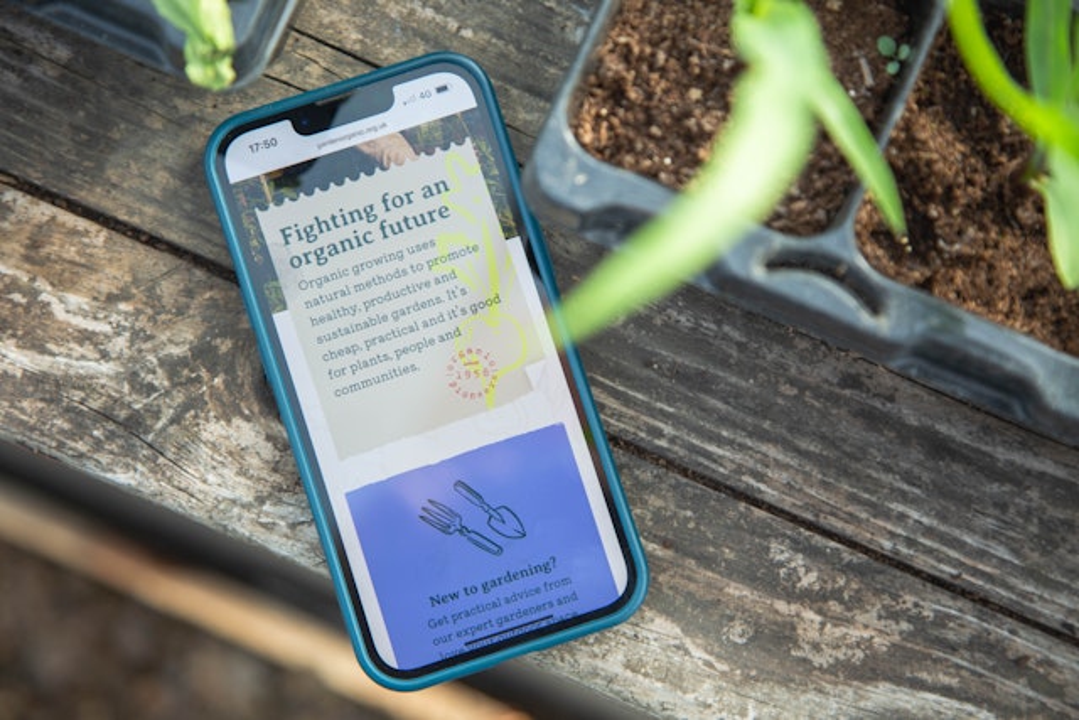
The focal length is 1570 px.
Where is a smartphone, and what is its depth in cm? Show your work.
Location: (424, 373)
Edge pixels: (338, 85), (515, 651)
Apparent size = √((515 − 338)² + (651 − 85)²) = 593 px
Real size ≈ 15.1 cm
Depth = focal length × real size ÷ apparent size = 1570 × 15.1 ÷ 593 = 40.0 cm
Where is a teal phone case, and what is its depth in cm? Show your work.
Location: (295, 417)
Edge pixels: (316, 93), (503, 660)
Apparent size = √((503 − 316)² + (660 − 93)²) = 597 px
Real size ≈ 15.2 cm
Depth = focal length × real size ÷ apparent size = 1570 × 15.2 ÷ 597 = 40.0 cm
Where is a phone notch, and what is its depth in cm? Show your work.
Location: (341, 110)
Edge pixels: (292, 123), (391, 95)
Apparent size = √((391 − 292)² + (123 − 95)²) = 103 px
Real size ≈ 2.6 cm
Depth = focal length × real size ÷ apparent size = 1570 × 2.6 ÷ 103 = 39.6 cm
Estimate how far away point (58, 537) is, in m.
0.503
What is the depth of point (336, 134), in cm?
39.3
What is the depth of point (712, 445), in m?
0.404
